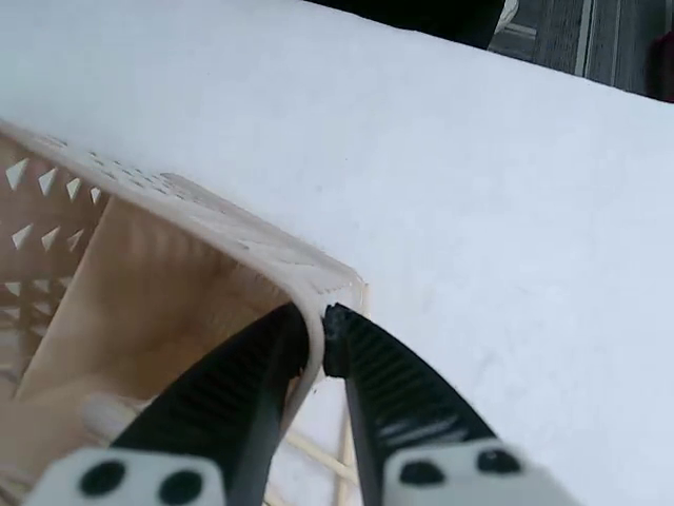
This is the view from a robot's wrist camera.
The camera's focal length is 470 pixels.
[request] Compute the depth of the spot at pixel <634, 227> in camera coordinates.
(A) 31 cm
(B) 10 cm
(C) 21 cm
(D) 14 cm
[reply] A
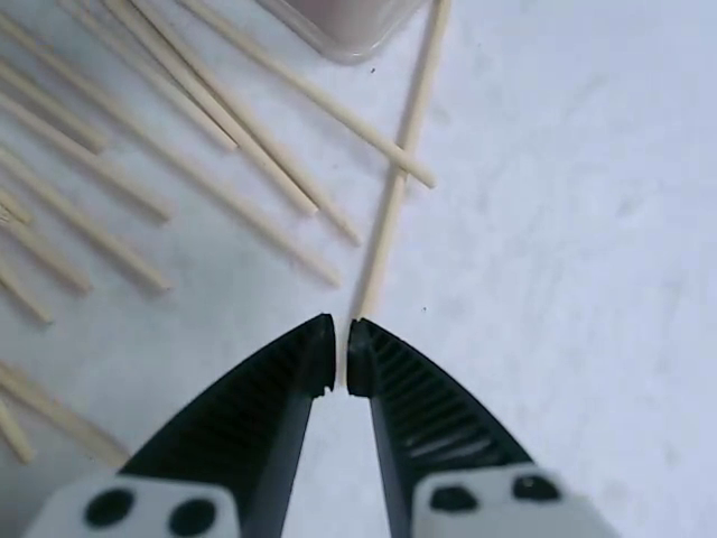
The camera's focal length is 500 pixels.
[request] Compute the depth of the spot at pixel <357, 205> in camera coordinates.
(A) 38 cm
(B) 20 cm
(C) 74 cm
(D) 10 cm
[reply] B
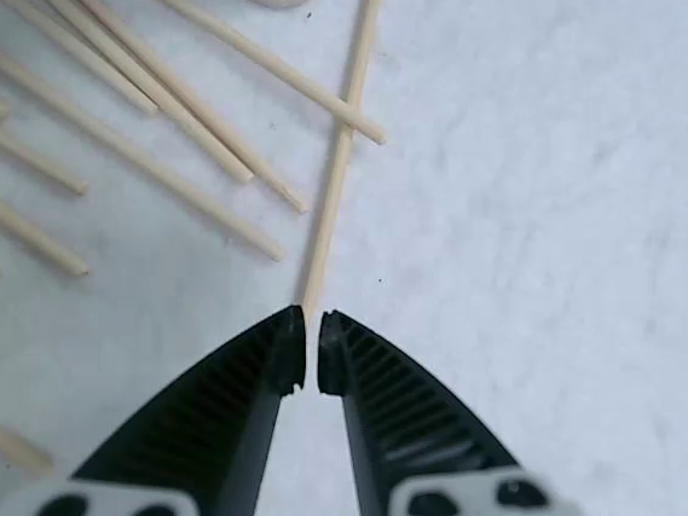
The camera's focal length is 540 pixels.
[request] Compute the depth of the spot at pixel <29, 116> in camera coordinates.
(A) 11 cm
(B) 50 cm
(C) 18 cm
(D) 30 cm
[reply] C
